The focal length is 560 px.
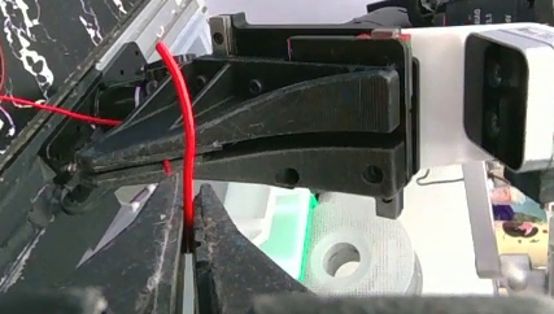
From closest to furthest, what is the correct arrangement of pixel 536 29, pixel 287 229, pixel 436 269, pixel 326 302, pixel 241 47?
pixel 326 302, pixel 536 29, pixel 241 47, pixel 287 229, pixel 436 269

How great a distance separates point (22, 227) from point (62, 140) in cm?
9.0

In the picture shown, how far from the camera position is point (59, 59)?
1.694 feet

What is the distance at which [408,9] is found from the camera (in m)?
0.320

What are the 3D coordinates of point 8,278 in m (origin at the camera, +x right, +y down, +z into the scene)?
(-0.217, 0.099, 0.436)

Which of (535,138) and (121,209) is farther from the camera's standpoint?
(121,209)

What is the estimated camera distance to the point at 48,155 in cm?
48.5

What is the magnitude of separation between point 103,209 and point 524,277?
0.565m

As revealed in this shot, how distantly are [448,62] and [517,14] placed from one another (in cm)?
6.5

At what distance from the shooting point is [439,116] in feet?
0.745

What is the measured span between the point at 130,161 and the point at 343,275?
0.669 m

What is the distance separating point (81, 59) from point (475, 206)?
564mm

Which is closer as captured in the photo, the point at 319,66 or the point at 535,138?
the point at 535,138

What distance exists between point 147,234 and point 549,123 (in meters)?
0.145

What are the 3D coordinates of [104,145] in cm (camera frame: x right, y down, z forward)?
(-6.7, -0.4, 21.2)

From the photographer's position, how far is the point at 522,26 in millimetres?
218

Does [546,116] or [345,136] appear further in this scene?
[345,136]

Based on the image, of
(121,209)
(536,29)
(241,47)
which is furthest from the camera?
(121,209)

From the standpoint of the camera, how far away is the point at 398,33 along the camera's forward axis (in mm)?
218

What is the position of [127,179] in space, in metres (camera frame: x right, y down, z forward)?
(-0.057, 0.009, 0.212)

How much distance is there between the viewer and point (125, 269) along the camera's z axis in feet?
0.264

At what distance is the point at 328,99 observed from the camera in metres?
0.214

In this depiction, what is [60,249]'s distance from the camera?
1.621 ft
